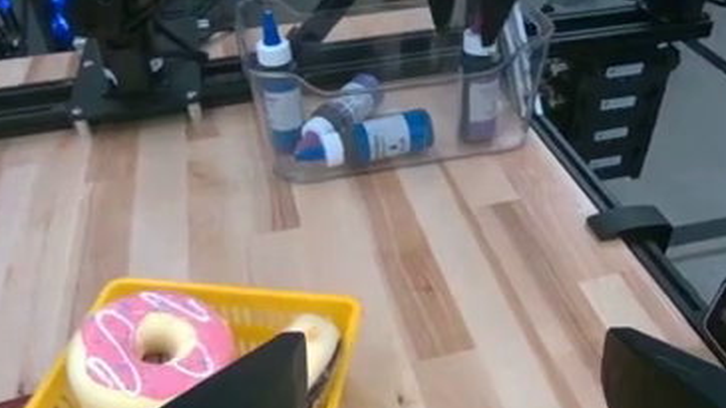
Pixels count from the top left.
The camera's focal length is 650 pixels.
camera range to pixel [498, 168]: 57 centimeters
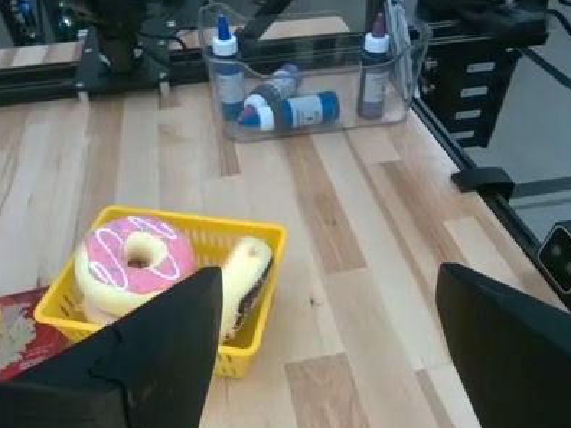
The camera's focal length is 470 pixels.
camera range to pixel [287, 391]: 33 centimeters
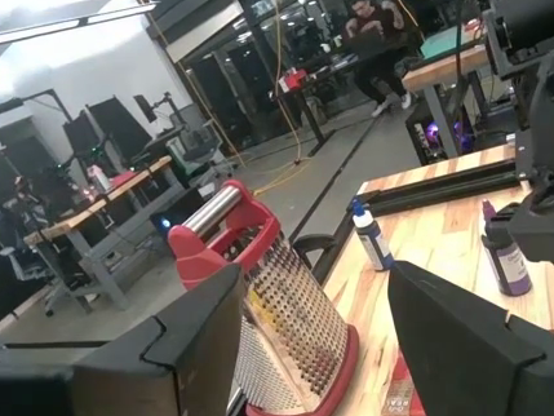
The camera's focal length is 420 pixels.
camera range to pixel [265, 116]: 532 centimeters
